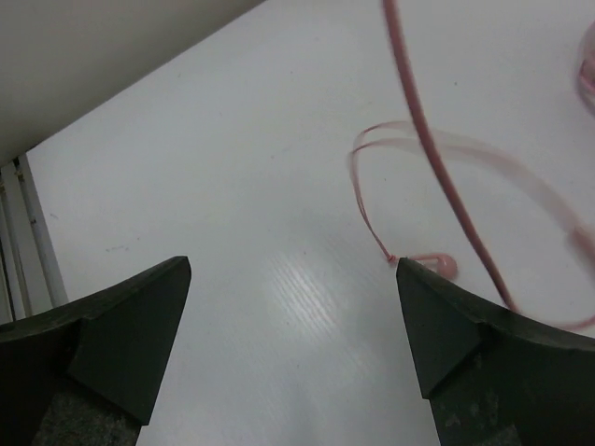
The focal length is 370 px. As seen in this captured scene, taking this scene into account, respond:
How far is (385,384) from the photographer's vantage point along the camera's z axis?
10.14 inches

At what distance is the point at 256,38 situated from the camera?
0.528 meters

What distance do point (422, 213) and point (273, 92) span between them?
249 millimetres

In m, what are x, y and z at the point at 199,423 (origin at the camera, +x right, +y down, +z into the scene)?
(-0.074, 0.151, 0.276)

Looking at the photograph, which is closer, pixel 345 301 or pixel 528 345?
pixel 528 345

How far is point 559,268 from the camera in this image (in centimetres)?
26.7

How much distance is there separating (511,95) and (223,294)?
1.123 ft

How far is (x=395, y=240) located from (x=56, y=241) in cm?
37.1

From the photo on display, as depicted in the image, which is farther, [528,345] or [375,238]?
[375,238]

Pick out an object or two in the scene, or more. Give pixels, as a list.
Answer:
- pink cable (436, 267)

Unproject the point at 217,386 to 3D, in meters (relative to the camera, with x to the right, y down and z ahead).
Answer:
(-0.063, 0.128, 0.287)

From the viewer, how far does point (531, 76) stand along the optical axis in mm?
366

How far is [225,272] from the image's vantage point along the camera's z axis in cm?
33.8

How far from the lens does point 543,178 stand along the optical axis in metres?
0.307

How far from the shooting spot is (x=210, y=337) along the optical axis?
1.016 ft

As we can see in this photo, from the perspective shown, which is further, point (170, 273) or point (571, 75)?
point (571, 75)

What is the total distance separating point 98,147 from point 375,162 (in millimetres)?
366

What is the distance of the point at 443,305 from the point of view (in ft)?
0.329
